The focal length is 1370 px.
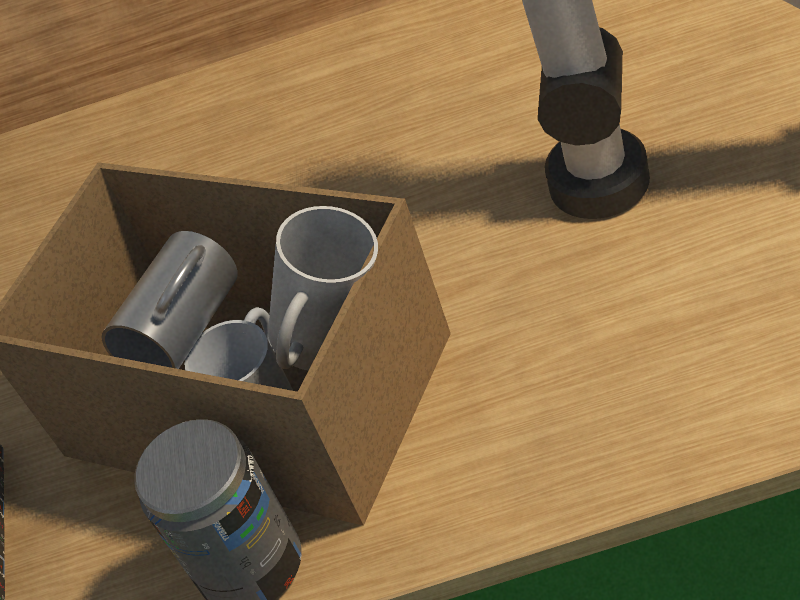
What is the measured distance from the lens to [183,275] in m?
1.076

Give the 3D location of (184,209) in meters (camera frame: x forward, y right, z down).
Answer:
(1.202, -0.189, -0.079)

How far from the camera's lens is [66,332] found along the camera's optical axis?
119.1cm

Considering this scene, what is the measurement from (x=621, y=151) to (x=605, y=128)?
67 mm

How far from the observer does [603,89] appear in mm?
1141

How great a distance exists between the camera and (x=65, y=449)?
1.209 m

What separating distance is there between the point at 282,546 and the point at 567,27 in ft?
1.545

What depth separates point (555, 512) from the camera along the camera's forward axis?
3.486ft

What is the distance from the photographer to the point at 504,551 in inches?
41.38

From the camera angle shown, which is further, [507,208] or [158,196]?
[507,208]

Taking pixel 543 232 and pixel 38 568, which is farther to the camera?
pixel 543 232

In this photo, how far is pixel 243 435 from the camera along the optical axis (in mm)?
1053

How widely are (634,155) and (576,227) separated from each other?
8.3 centimetres

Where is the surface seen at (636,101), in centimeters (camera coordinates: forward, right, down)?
(134.2, 23.1, -19.4)

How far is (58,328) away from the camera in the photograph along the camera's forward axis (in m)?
1.181
